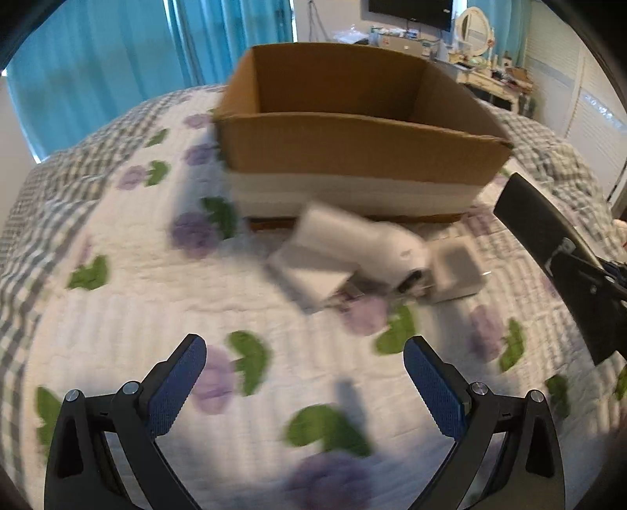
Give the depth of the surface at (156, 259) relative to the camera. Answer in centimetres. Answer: Close to 16 centimetres.
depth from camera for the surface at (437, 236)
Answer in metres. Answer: That's 0.20 metres.
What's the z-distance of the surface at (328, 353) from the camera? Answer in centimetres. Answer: I'd say 16 centimetres.
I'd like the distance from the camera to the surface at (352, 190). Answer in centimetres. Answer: Approximately 15 centimetres.
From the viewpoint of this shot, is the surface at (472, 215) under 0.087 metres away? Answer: Nope
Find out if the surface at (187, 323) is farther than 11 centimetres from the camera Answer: Yep
